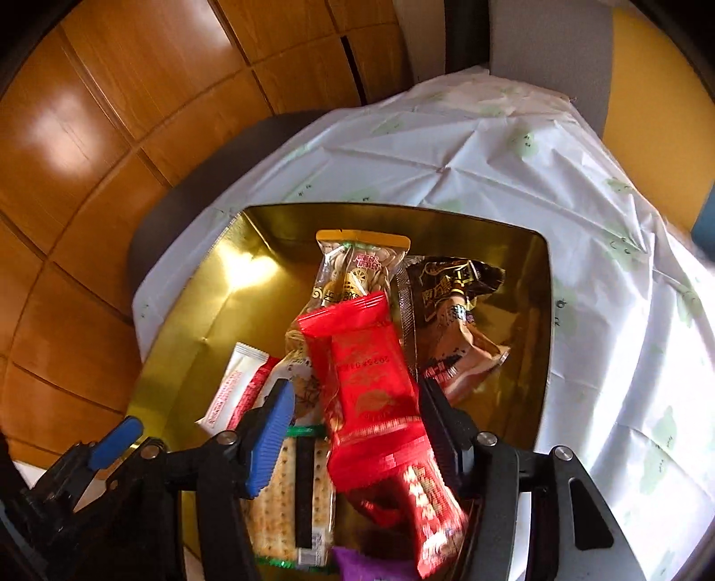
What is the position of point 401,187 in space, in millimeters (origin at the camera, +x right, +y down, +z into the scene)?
(49, -134, 272)

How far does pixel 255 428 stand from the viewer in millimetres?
80

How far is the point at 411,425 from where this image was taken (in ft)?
0.385

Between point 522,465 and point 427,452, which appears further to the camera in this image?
point 427,452

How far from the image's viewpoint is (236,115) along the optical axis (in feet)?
1.925

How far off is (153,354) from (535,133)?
486 mm

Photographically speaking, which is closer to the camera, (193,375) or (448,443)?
(448,443)

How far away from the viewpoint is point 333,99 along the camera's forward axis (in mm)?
771

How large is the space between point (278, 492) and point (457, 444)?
10.4cm

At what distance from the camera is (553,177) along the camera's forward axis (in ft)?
0.721

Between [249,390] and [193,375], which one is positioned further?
[193,375]

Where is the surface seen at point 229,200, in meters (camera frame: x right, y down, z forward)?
(-0.198, -0.176, 0.376)

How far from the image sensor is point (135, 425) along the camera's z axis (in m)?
0.144

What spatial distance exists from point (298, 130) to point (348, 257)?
1.403ft

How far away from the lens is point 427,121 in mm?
338

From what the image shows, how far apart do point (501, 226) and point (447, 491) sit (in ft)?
0.525

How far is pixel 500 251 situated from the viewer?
171 millimetres

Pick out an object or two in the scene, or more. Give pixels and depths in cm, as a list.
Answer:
- red packet (371, 385): 13.6 cm
